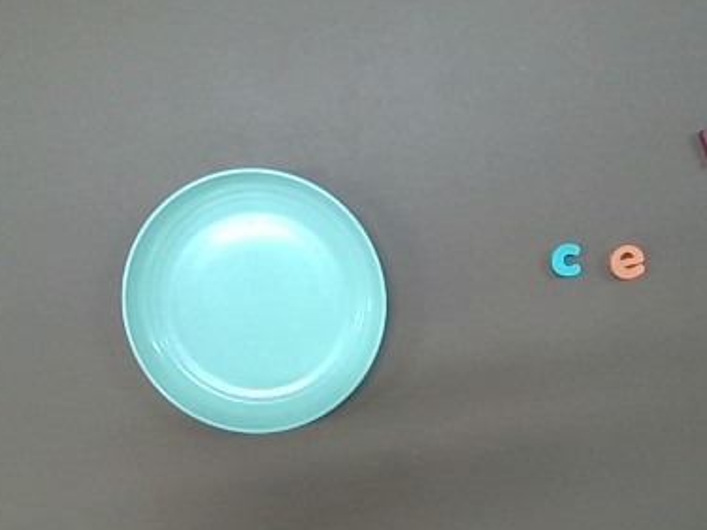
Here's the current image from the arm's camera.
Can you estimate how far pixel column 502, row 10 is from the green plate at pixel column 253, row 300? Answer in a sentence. From the green plate at pixel column 253, row 300 to pixel column 502, row 10 it is 11.0in.
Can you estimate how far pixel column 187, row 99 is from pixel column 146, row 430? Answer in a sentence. From pixel column 146, row 430 to pixel column 187, row 99 it is 10.2in.
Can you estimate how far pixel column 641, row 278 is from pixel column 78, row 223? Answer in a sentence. From pixel column 78, row 223 to pixel column 641, row 278 it is 17.0in.
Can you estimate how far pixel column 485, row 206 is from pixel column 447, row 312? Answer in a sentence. From pixel column 447, row 312 to pixel column 485, row 206 it is 3.3in.
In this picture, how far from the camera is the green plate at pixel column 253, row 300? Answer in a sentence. Relative to the camera, the green plate at pixel column 253, row 300 sits at a depth of 21.9in.
